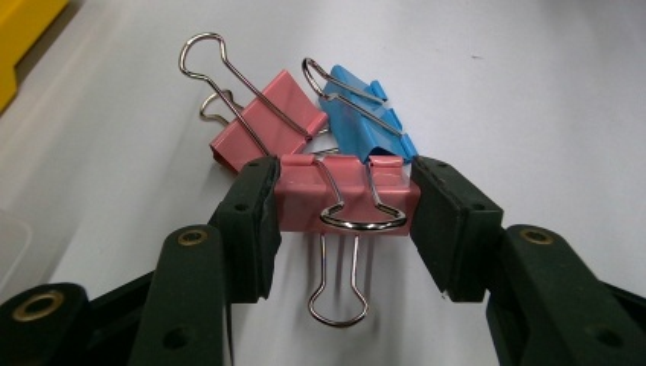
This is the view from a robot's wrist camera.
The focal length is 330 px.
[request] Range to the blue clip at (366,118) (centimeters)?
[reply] Around 12.4 centimeters.
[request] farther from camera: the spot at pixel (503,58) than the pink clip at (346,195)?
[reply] Yes.
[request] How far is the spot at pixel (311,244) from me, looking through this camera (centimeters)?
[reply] Around 12.2 centimeters.
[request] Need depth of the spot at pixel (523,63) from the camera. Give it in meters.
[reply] Around 0.161 meters.
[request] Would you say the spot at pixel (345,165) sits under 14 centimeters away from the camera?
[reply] Yes.
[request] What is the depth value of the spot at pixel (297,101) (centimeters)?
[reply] Around 13.1 centimeters.
